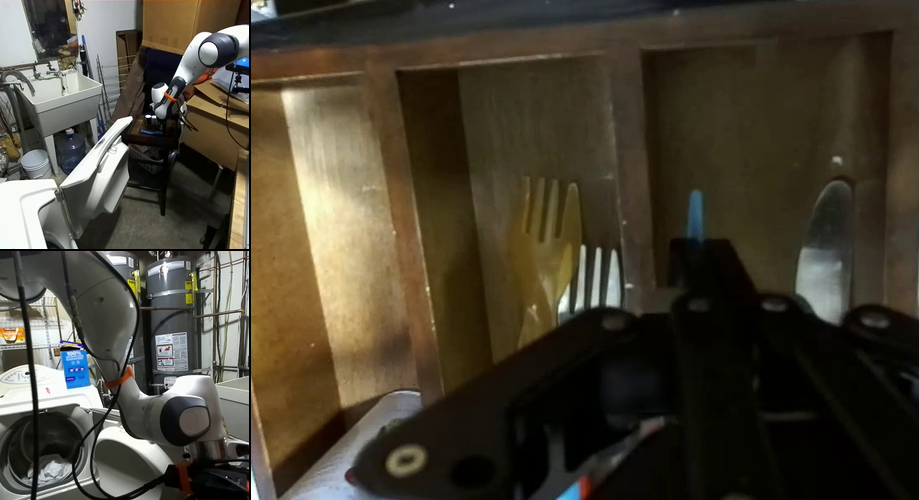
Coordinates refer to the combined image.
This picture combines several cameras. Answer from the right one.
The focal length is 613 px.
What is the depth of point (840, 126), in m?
0.186
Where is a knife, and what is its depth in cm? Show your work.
Location: (825, 250)
Endpoints: (801, 249), (851, 252)
Span in pixels = √((851 - 801)² + (252 - 249)²) = 50 px
True span ≈ 1.5 cm
Distance = focal length · true span / span in pixels = 613 · 1.5 / 50 = 18.4 cm
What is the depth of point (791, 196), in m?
0.196
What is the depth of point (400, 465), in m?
0.084
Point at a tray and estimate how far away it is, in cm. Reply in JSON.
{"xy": [532, 49], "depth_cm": 17.6}
